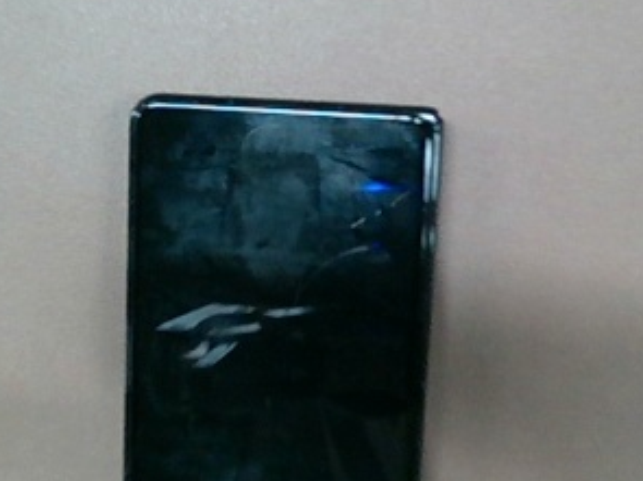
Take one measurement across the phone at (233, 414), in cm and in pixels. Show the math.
Physical size ≈ 6.8 cm
Opposite edges: (126, 409), (422, 424)
Apparent size = √((422 − 126)² + (424 − 409)²) = 296 px
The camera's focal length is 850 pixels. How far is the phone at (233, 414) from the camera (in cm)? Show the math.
Depth = focal length × physical size / apparent size = 850 × 6.8 / 296 = 19.5 cm
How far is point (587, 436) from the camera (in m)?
0.212
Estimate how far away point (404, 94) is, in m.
0.200
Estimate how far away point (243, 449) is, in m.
0.195
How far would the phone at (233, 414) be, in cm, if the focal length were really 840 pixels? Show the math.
Depth = focal length × physical size / apparent size = 840 × 6.8 / 296 = 19.3 cm
